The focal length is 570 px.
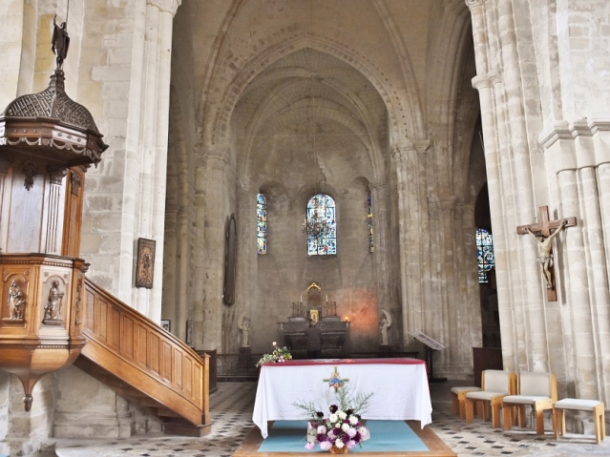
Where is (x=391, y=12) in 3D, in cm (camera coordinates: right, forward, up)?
(260, 1718, 646)

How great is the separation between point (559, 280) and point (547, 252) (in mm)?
431

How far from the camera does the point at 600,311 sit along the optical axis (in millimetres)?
7680

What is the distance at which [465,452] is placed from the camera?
21.1 feet

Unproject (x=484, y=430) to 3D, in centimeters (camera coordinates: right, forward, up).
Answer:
(242, 780, -274)

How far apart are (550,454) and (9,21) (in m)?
8.49

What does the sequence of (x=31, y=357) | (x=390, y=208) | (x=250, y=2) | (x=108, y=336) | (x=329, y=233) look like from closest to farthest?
(x=31, y=357)
(x=108, y=336)
(x=250, y=2)
(x=390, y=208)
(x=329, y=233)

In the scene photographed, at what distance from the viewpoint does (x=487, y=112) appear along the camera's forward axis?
982 cm

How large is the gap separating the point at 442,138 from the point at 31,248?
13510mm

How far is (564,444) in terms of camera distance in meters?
6.88

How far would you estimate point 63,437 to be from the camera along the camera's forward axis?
290 inches

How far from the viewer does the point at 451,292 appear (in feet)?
55.7

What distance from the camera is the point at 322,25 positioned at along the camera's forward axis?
60.6 feet

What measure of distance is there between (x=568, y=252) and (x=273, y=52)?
13.0 metres

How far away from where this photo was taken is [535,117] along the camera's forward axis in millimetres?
8990

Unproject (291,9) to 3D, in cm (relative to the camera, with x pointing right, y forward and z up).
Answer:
(-43, 1820, 700)

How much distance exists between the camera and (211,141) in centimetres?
1810

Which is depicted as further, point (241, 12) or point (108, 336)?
point (241, 12)

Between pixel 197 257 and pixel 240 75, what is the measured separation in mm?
5964

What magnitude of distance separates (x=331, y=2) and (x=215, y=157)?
612 cm

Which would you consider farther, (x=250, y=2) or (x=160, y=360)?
(x=250, y=2)

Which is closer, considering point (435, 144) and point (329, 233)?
point (435, 144)

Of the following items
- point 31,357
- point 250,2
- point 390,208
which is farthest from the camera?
point 390,208
